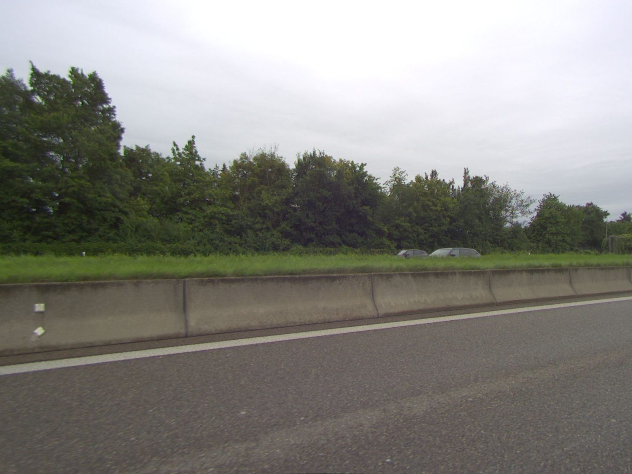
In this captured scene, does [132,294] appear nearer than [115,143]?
Yes

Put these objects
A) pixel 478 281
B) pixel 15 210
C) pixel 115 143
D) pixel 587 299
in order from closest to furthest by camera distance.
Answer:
1. pixel 478 281
2. pixel 587 299
3. pixel 15 210
4. pixel 115 143

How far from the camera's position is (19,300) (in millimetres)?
4968

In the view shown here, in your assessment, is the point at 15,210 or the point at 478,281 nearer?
the point at 478,281

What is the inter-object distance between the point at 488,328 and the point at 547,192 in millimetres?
76055

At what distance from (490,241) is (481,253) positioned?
4736cm

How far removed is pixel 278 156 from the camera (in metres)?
42.8

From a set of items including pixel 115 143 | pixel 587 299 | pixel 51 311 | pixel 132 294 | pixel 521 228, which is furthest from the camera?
pixel 521 228

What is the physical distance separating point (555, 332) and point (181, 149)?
131 ft

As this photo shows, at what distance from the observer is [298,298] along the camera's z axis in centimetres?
681

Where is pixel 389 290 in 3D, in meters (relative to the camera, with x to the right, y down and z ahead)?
(1.49, 1.04, 7.79)

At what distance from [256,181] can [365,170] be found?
43.6 ft

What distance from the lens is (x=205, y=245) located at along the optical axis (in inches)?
1387

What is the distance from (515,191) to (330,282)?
61031 mm

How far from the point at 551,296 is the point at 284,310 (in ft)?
25.3

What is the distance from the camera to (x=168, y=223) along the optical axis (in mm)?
34984

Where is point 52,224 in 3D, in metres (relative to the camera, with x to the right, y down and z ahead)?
(-20.39, -0.93, 30.87)

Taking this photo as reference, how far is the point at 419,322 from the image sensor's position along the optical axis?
680 cm

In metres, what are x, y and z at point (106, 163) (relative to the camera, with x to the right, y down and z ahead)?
(-17.50, -5.89, 33.18)

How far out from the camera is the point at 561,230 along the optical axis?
220 feet

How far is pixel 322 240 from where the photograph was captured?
41.7 m

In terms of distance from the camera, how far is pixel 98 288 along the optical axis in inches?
213

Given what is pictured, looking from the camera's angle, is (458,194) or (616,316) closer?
(616,316)
